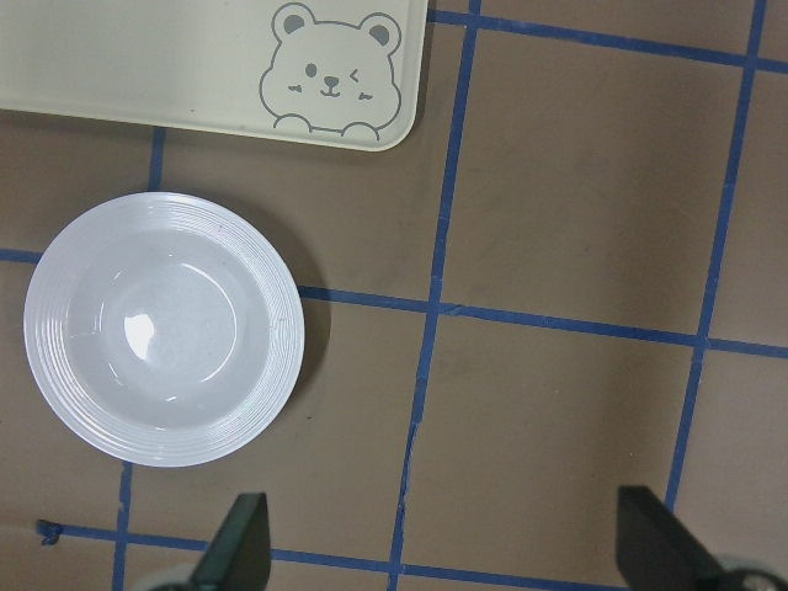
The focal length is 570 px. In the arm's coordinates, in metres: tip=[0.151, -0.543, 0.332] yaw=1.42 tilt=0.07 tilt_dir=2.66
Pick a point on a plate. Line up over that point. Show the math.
Plate: pixel (165, 317)
Spot straight below the gripper: (402, 346)
Gap right in the picture ≈ -0.199 m
Gap up in the picture ≈ 0.030 m
Picture right, in the arm's axes = (cos(yaw), sin(yaw)) = (cos(1.42), sin(1.42)) = (0.150, 0.989)
Picture up, in the arm's axes = (-sin(yaw), cos(yaw)) = (-0.989, 0.150)
Move = gap right × picture right + gap up × picture up = -0.199 × (0.150, 0.989) + 0.030 × (-0.989, 0.150) = (-0.060, -0.192) m
New position = tip + move = (0.151, -0.543) + (-0.060, -0.192) = (0.091, -0.735) m
Length of the move = √((-0.060)² + (-0.192)²) = 0.201 m
Lined up to begin with (within 0.02 m)? 0.201 ≥ 0.02, so no
